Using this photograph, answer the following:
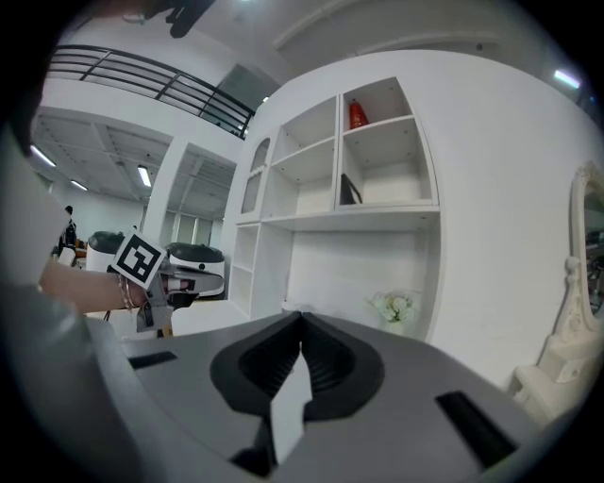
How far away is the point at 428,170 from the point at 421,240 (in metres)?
0.286

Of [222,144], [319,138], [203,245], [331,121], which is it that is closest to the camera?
[331,121]

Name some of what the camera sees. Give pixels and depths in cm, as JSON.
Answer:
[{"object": "red bottle", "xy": [357, 115], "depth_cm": 49.2}]

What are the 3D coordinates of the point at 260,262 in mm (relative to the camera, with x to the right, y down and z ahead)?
(-222, 100, 695)

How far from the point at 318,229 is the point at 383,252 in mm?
325

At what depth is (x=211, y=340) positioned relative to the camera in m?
0.061

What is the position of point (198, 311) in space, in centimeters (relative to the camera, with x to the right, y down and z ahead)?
(-55.2, 36.1, 60.0)

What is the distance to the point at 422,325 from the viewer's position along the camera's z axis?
30.1cm

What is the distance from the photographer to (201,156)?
5.622 feet

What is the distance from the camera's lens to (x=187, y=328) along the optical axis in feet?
1.421

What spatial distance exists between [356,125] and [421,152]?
0.311 metres

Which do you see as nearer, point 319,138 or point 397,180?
point 397,180

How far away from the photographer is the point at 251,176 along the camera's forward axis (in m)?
0.826

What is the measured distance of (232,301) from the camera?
2.681 feet

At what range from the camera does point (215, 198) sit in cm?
376.6

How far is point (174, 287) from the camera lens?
177 millimetres

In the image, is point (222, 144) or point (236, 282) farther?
point (222, 144)

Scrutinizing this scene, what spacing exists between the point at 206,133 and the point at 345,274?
8.273 feet
